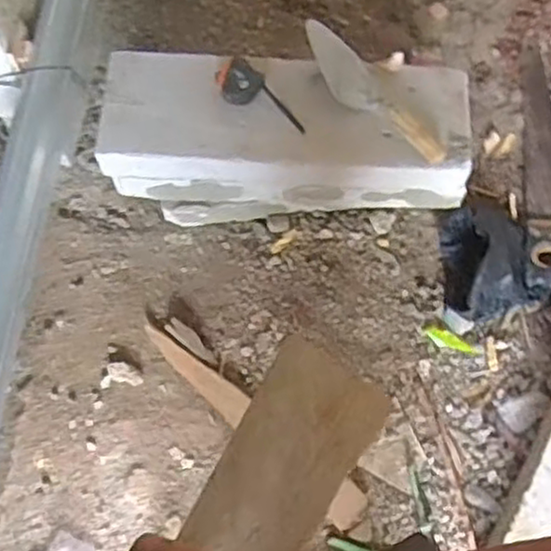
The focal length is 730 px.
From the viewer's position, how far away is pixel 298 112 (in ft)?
3.805

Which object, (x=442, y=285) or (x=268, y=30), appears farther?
(x=268, y=30)

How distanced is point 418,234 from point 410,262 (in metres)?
0.064

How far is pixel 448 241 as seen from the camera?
1.309 meters

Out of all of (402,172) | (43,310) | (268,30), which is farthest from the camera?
(268,30)

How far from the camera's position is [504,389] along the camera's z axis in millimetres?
1242

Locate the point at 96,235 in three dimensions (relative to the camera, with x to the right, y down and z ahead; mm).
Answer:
(-326, -72, 1323)

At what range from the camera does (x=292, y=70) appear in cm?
115.6

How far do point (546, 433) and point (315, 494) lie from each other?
0.824 m

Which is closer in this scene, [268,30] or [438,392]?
[438,392]

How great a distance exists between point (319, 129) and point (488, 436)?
0.581 metres

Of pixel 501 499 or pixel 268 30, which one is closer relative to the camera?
pixel 501 499

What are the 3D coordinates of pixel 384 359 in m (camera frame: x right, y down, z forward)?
(0.191, 0.147, 1.269)

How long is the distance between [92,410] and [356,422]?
818 millimetres

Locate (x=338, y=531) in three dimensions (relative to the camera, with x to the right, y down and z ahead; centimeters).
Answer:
(10.2, 41.7, 118.2)

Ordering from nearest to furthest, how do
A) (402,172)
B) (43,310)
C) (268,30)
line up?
1. (402,172)
2. (43,310)
3. (268,30)

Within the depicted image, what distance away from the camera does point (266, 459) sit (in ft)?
1.572

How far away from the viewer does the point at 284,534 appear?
0.479 m

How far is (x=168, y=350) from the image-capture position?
1.266 metres

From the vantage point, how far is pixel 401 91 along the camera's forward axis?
46.08 inches

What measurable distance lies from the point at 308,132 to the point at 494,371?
20.52 inches

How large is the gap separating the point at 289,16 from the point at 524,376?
0.835 meters

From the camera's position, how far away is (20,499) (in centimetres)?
118.6
